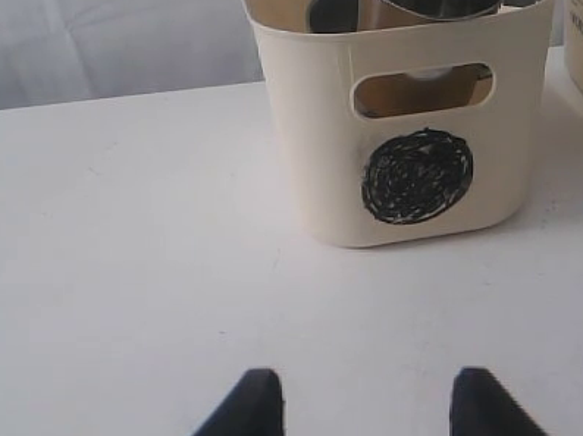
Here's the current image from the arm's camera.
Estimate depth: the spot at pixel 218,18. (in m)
0.784 meters
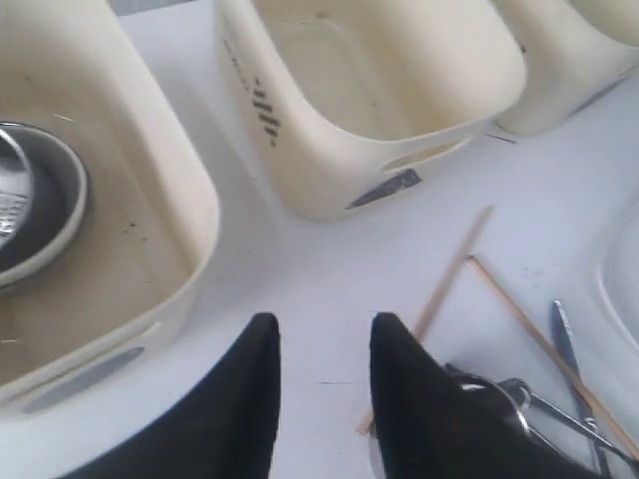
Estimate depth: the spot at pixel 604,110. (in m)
0.594 meters
